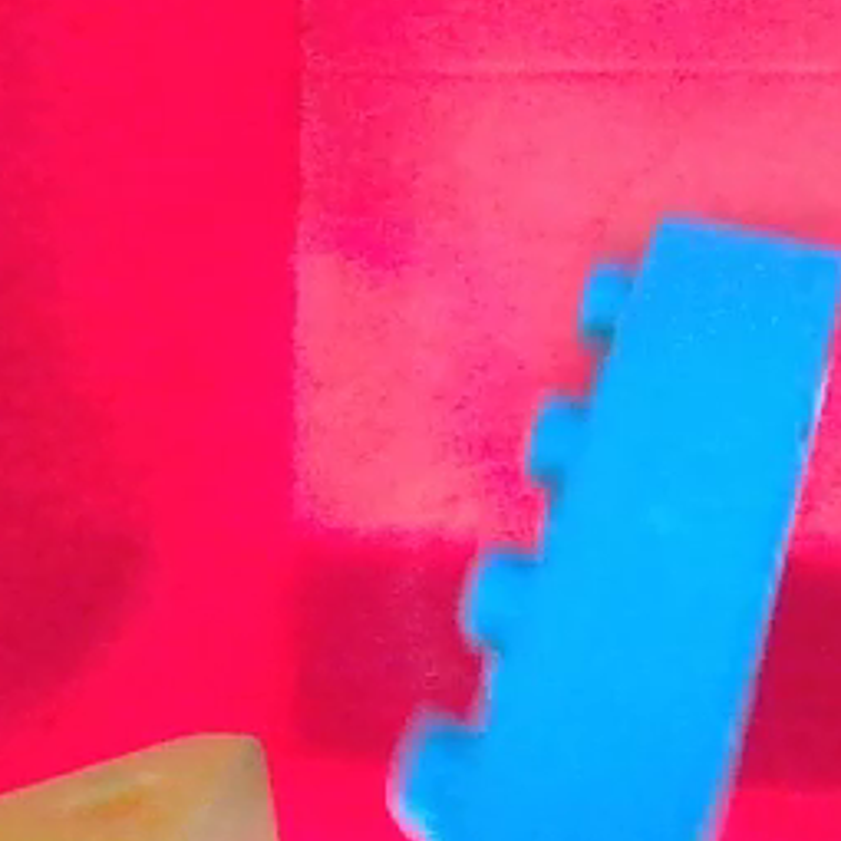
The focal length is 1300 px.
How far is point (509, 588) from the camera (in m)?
0.12
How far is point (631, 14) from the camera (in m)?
0.16
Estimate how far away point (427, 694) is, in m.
0.16
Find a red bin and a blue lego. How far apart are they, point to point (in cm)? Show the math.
Red bin: at (28, 173), depth ≈ 10.5 cm
Blue lego: at (648, 552), depth ≈ 11.8 cm
Difference across the image ≈ 6.1 cm
Depth difference = 11.8 - 10.5 = 1.3 cm
Distance = sqrt(difference across the image^2 + depth difference^2) = sqrt(6.1^2 + 1.3^2) = 6.2 cm
